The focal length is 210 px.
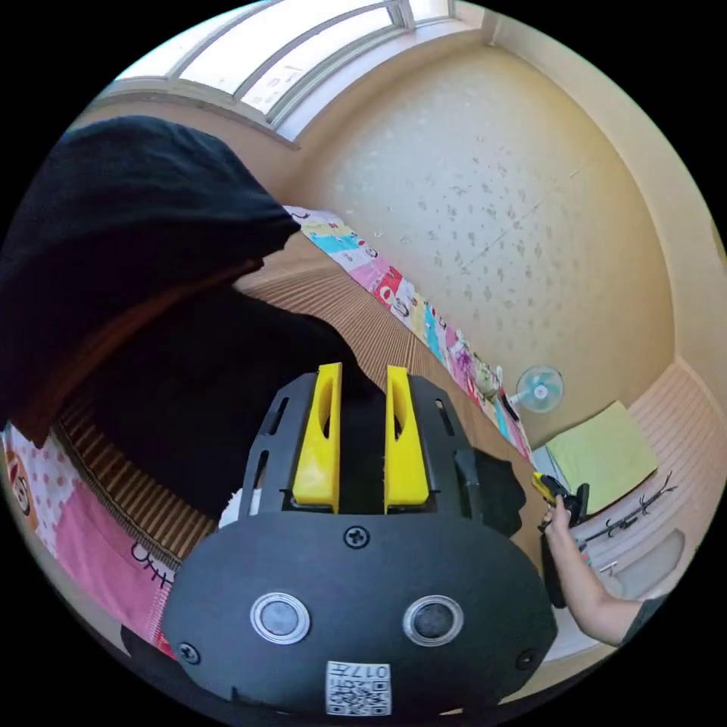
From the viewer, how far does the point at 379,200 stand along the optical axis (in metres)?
1.124

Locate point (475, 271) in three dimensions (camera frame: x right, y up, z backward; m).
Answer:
(0.716, 0.653, -1.210)

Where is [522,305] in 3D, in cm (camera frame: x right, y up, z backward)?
(109.3, 45.9, -122.4)

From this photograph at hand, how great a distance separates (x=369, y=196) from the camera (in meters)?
1.122

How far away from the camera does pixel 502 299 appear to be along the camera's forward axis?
4.102 ft

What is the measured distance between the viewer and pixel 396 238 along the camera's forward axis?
48.64 inches

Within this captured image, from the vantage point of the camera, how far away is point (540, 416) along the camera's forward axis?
1.619 m

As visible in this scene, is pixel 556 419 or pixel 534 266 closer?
pixel 534 266

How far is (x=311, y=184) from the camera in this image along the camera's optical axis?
114.9 cm

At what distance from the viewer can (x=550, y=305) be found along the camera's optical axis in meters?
1.152

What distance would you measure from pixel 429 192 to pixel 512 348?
4.074 ft

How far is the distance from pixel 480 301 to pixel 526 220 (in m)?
0.650

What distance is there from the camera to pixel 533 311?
1219mm

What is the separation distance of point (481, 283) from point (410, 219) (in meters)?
0.623

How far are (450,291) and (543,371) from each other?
87.5 centimetres

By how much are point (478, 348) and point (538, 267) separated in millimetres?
739

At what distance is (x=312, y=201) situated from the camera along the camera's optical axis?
1.214 meters

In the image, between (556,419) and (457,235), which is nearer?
(457,235)

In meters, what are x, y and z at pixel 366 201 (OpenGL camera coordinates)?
(0.000, 1.109, -1.146)

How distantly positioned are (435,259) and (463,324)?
49.5 centimetres
